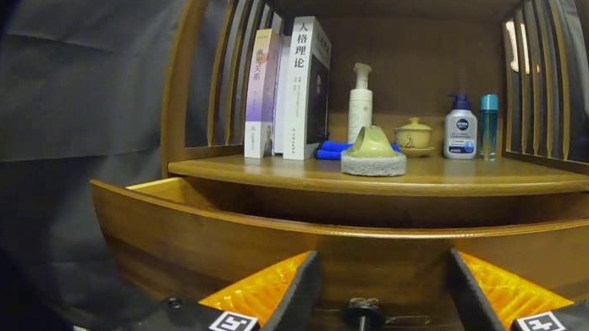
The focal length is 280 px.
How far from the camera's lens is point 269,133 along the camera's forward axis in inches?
18.42

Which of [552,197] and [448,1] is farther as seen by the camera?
[448,1]

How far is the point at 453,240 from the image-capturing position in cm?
12.6

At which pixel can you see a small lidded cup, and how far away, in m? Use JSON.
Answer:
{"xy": [415, 135], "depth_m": 0.459}

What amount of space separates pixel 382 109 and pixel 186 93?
403mm

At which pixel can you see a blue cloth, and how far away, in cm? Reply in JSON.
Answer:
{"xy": [332, 151], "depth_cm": 44.2}

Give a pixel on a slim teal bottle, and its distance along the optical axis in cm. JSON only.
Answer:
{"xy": [489, 125], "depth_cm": 41.5}

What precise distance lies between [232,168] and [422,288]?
26.0 centimetres

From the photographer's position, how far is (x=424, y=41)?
510mm

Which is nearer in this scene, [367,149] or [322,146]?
[367,149]

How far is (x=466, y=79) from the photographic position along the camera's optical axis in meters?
0.487

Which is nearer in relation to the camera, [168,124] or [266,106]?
[168,124]

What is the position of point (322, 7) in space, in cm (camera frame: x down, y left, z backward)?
(-39.8, -3.1, -52.4)

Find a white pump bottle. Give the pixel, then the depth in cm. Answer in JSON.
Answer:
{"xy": [360, 106], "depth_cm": 47.9}

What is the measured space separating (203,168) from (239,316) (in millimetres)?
264

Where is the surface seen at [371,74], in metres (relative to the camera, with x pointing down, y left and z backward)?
(-0.229, -0.159, -0.563)

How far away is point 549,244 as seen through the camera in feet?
0.345

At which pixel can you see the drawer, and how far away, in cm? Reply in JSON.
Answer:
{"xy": [384, 258], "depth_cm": 14.1}

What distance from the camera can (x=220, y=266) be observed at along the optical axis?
0.599 ft

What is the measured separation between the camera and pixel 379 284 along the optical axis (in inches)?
5.67

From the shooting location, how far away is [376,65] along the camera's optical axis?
0.556 metres

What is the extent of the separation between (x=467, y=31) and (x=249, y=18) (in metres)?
0.482
